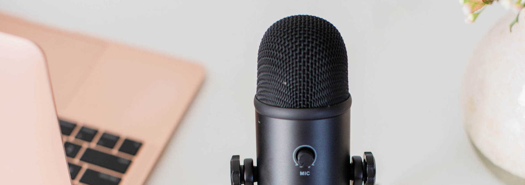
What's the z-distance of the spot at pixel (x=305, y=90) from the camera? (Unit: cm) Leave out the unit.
35.2
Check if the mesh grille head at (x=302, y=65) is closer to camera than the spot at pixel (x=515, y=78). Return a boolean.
True
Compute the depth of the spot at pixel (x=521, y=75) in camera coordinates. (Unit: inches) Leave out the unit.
16.7
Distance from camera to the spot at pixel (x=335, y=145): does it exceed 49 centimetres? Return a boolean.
False
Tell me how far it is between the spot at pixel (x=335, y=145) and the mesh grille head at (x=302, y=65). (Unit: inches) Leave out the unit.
2.5
